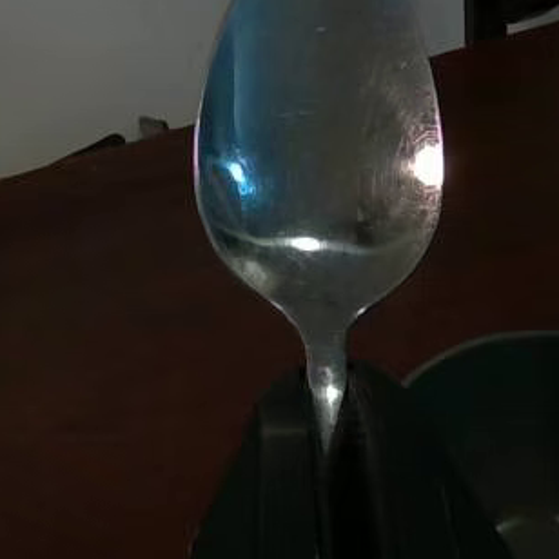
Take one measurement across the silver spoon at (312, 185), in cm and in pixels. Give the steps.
Actual size ≈ 4.2 cm
Edge pixels: (195, 185), (441, 185)
Apparent size = 441 − 195 = 246 px
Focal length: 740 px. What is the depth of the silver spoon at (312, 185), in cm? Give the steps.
Depth = focal length × actual size / apparent size = 740 × 4.2 / 246 = 12.6 cm
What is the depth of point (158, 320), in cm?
36.9
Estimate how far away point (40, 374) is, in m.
0.36
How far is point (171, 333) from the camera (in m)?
0.36
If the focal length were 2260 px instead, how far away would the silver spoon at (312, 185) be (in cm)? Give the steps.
Depth = focal length × actual size / apparent size = 2260 × 4.2 / 246 = 38.6 cm
